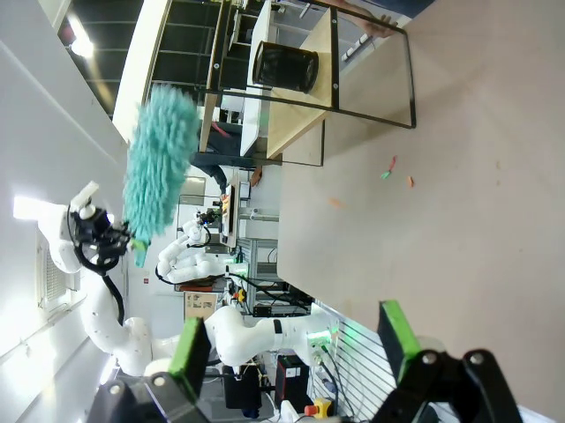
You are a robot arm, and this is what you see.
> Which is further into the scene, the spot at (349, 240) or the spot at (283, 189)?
spot at (283, 189)
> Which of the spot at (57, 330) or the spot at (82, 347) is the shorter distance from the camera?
spot at (57, 330)
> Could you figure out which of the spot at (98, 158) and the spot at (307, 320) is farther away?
spot at (98, 158)
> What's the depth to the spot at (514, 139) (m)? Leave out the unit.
0.30
